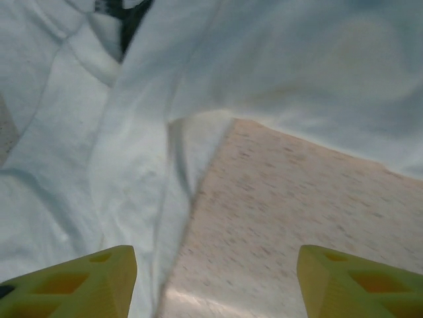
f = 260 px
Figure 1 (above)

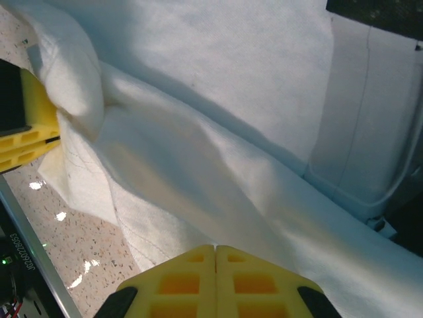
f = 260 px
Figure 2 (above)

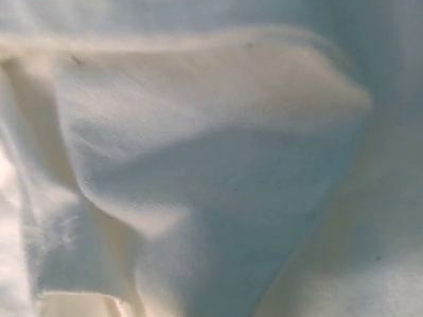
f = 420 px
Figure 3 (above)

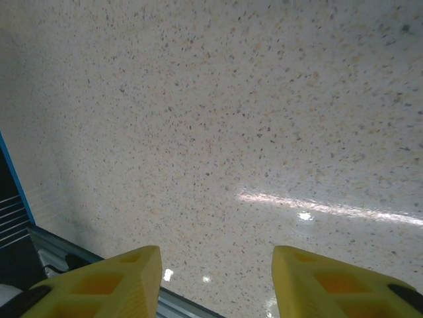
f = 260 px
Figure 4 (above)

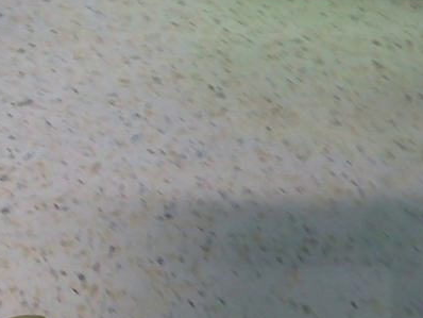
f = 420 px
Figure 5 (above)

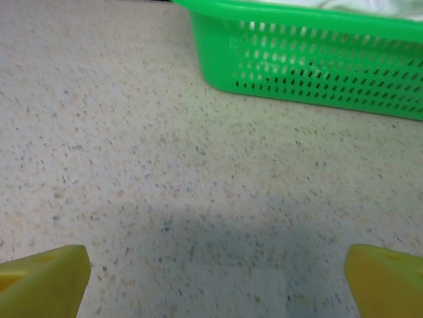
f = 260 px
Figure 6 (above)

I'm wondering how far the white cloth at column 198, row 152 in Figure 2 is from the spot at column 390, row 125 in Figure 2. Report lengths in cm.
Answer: 7.9 centimeters
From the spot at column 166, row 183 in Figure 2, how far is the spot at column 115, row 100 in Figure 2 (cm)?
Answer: 5.5 centimeters
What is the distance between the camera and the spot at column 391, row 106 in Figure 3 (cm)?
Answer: 10.0 centimeters
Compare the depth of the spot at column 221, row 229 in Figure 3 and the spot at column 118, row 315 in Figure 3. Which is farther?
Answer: the spot at column 118, row 315 in Figure 3
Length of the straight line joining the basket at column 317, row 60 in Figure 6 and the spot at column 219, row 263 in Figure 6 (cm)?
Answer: 16.6 centimeters
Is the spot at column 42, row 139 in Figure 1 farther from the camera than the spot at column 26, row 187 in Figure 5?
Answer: yes
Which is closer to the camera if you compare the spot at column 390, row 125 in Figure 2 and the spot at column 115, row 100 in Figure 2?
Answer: the spot at column 390, row 125 in Figure 2
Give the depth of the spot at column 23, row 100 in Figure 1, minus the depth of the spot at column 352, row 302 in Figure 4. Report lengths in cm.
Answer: 18.4 centimeters
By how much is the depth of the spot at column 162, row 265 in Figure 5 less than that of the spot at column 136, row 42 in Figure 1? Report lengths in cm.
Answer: 3.3 centimeters
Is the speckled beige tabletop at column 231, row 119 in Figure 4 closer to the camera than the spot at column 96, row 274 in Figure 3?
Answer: no
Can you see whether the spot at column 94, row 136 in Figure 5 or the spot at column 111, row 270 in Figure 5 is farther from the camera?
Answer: the spot at column 94, row 136 in Figure 5
